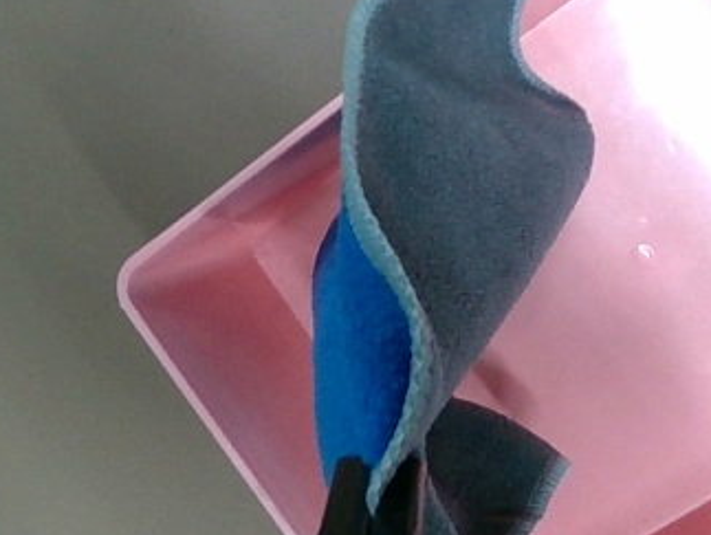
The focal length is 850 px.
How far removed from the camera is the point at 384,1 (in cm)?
16.5

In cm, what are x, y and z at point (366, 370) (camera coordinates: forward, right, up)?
(15.5, 0.2, -1.8)

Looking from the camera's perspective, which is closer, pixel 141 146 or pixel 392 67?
pixel 392 67

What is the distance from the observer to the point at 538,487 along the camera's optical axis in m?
0.225

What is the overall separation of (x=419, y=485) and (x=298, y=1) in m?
0.289

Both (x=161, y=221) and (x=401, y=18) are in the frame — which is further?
(x=161, y=221)

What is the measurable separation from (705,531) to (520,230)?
0.249 m

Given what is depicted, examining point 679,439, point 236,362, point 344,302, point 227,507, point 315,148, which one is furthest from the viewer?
point 227,507

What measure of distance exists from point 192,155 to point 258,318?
0.290 ft

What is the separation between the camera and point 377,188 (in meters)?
0.157

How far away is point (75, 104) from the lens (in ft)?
1.402

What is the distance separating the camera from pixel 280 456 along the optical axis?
346 mm

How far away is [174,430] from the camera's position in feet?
1.470

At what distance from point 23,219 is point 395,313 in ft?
1.132

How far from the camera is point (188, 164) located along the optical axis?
1.371 ft

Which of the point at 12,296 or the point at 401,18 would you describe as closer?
the point at 401,18

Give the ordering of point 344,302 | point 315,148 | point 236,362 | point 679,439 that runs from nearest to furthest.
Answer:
point 344,302, point 315,148, point 236,362, point 679,439

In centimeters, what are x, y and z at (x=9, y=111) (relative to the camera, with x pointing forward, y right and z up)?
(43.7, -17.2, 7.9)

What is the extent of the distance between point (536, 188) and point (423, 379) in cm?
6.8

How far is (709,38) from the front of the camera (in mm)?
344

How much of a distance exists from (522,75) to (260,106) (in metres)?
0.224

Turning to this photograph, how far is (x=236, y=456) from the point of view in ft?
1.070

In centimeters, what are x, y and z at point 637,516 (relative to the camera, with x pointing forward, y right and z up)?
(39.4, 13.1, -11.5)
